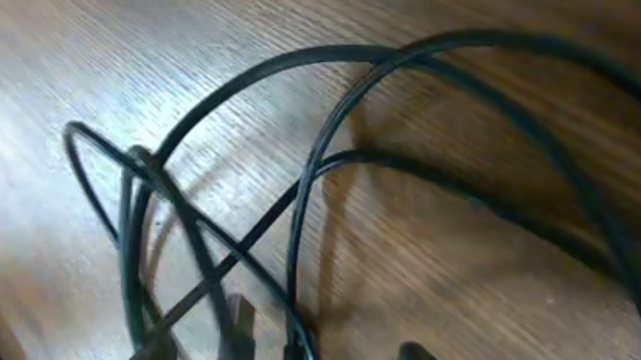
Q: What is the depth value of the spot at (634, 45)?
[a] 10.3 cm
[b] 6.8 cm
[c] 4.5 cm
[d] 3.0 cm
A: a
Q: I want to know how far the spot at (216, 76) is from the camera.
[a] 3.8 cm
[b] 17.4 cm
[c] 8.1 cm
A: b
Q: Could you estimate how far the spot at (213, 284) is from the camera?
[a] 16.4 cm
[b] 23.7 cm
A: a
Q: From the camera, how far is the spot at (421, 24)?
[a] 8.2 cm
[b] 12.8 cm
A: b
